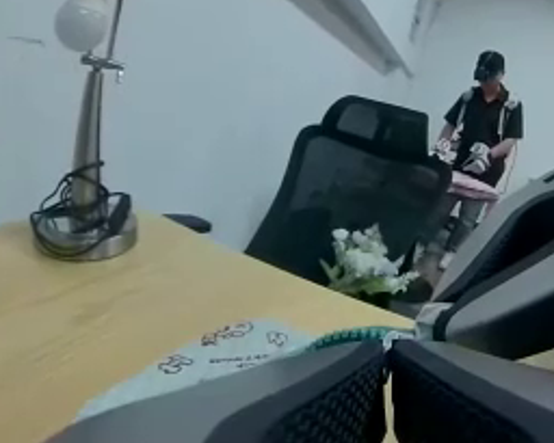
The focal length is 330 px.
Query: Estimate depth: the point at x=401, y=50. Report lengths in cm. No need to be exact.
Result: Maybe 231 centimeters.
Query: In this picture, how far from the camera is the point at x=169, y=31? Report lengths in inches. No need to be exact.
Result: 31 inches, roughly.
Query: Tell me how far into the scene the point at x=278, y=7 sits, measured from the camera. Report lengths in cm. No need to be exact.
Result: Looks like 110 centimeters.
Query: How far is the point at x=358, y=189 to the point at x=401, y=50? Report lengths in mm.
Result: Just about 2012 millimeters.
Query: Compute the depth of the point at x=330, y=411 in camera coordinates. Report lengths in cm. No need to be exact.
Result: Maybe 8 centimeters.
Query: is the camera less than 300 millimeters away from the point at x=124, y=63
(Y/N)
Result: N.
